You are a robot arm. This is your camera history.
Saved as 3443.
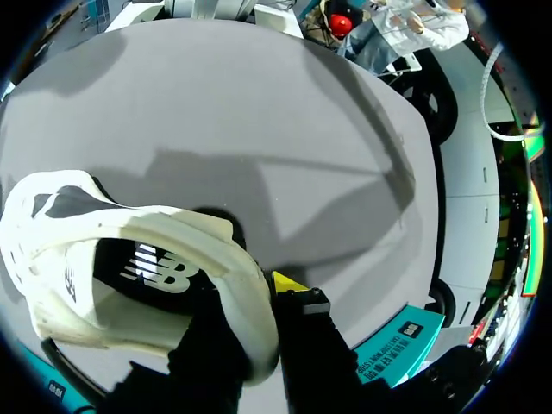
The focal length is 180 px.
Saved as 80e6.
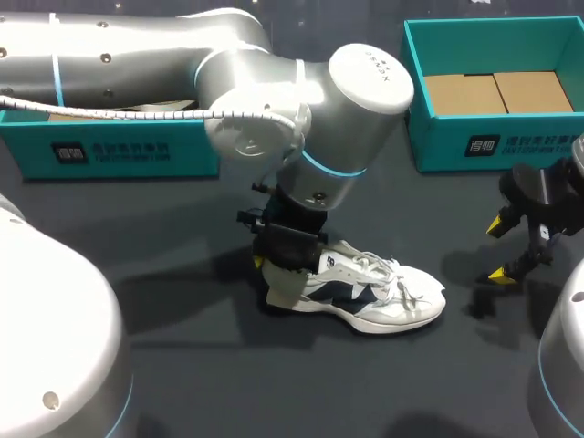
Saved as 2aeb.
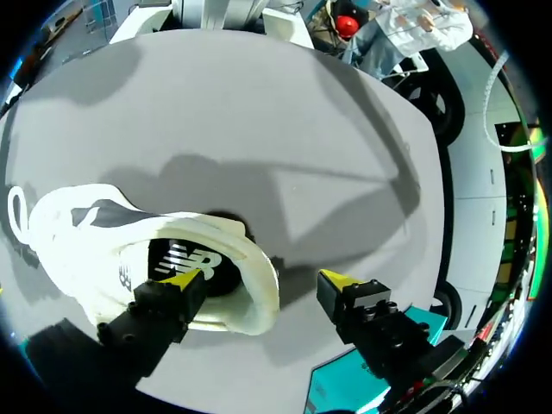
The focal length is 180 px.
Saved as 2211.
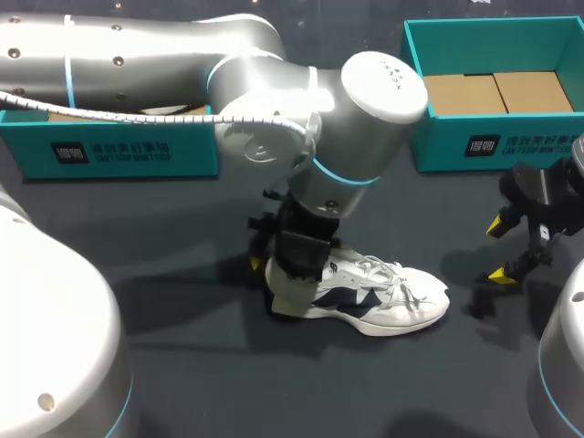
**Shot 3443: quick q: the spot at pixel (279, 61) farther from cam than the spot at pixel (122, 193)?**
Yes.

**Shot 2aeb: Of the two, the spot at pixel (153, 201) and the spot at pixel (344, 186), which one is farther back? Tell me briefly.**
The spot at pixel (344, 186) is the more distant one.

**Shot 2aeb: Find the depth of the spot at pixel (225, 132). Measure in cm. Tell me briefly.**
19.9 cm or so.

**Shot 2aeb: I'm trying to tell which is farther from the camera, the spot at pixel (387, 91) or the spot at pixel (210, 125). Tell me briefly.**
The spot at pixel (387, 91) sits farther back.

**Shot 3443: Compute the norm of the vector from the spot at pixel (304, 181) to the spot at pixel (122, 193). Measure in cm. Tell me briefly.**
Around 20.4 cm, point to point.

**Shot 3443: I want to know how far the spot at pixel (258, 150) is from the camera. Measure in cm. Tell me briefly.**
19.6 cm.

